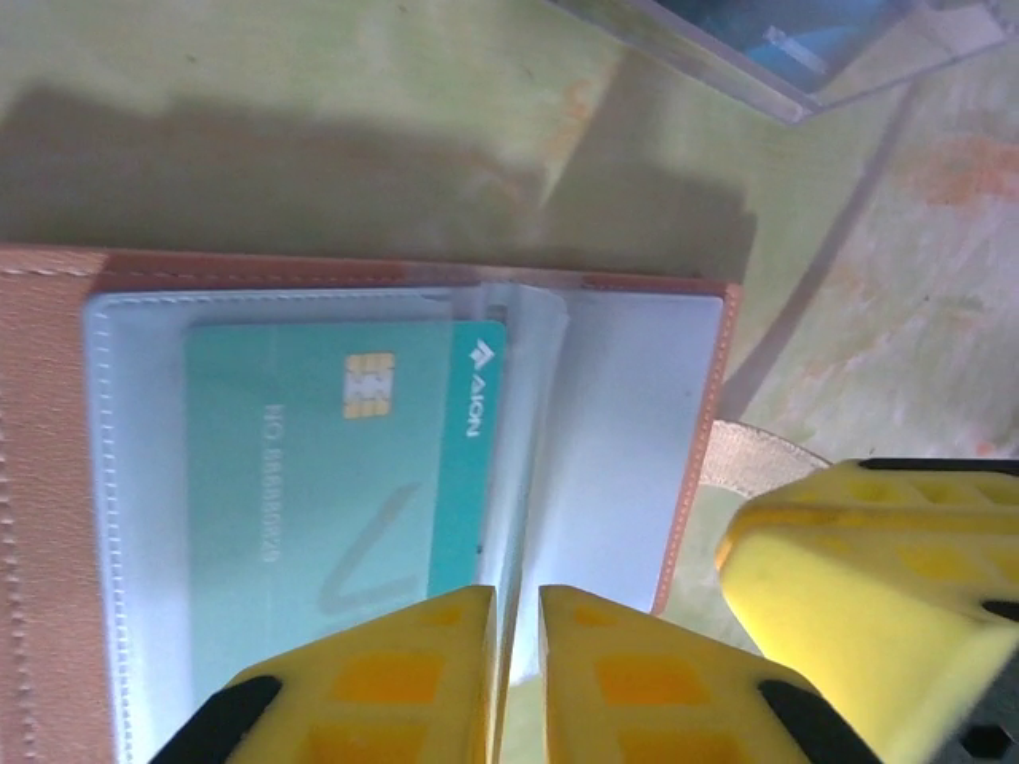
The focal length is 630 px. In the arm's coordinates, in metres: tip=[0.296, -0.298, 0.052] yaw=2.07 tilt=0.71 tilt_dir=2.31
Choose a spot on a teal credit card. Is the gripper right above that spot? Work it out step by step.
Teal credit card: pixel (341, 438)
Where the gripper would land: (423, 502)
Error right in the image: about -0.015 m
Error up in the image: about 0.017 m
Image right, in the arm's axes = (cos(yaw), sin(yaw)) = (cos(2.07), sin(2.07)) = (-0.479, 0.878)
Image up, in the arm's axes = (-sin(yaw), cos(yaw)) = (-0.878, -0.479)
Move = error right * image right + error up * image up = -0.015 * (-0.479, 0.878) + 0.017 * (-0.878, -0.479) = (-0.008, -0.021) m
New position = tip + move = (0.296, -0.298) + (-0.008, -0.021) = (0.288, -0.319) m
Length of the move = sqrt((-0.008)^2 + (-0.021)^2) = 0.022 m
Lined up (within 0.02 m)? 0.022 >= 0.02, so no
